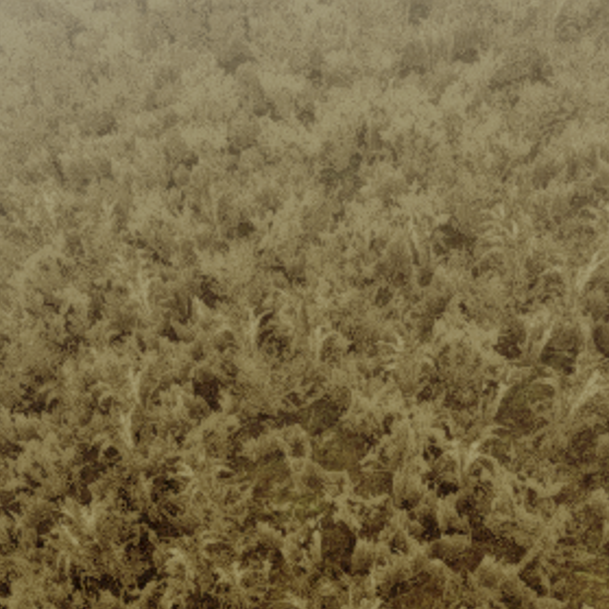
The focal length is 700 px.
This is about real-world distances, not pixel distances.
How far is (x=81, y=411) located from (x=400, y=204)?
3.14 metres

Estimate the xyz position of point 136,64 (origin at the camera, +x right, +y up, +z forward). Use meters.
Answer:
(-2.06, 2.79, 8.76)

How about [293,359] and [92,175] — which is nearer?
[293,359]

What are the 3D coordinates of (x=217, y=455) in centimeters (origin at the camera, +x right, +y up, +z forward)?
(-67, -116, 524)

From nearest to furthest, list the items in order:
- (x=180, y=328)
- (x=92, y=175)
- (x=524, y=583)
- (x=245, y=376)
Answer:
(x=524, y=583) < (x=245, y=376) < (x=180, y=328) < (x=92, y=175)

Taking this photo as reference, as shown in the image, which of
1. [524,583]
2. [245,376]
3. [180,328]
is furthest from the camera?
[180,328]

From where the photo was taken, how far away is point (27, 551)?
173 inches

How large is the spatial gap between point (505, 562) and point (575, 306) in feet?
6.55

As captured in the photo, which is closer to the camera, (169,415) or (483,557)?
(483,557)

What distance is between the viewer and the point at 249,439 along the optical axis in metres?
5.31

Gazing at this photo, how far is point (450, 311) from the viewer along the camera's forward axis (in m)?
5.68

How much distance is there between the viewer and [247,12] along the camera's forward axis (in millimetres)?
9233

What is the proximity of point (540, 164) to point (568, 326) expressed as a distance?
5.97 ft

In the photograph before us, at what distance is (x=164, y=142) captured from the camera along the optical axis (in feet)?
25.1

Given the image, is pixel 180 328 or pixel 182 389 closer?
pixel 182 389

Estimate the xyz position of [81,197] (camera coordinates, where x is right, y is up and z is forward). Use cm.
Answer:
(-234, 109, 729)

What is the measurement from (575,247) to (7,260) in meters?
5.02

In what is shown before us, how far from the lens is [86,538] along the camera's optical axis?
4.41 meters

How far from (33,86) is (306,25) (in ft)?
12.0

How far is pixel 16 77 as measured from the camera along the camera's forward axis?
9299 mm

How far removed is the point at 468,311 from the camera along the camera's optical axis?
18.4ft

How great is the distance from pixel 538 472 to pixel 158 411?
266 centimetres

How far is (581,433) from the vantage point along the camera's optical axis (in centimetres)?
503
